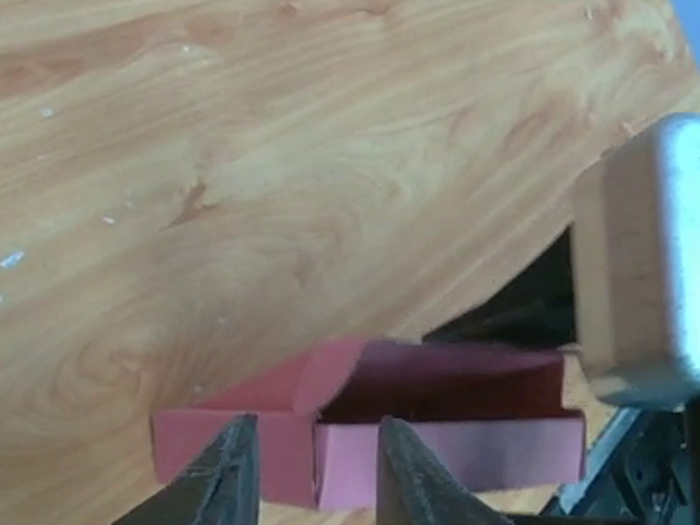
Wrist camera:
Q1. How far is the surface at x=462, y=374 from where the picture was taken?
A1. Approximately 25.5 cm

Q2. How far is the surface at x=355, y=90 from where the picture was taken?
A2. Approximately 38.9 cm

Q3. How far is the surface at x=324, y=130 from where the picture was taken?
A3. Approximately 36.8 cm

Q4. How far is the surface at x=41, y=407 from where the picture was taken?
A4. Approximately 24.9 cm

Q5. How far is the surface at x=45, y=332 from where the picture was taken?
A5. Approximately 25.7 cm

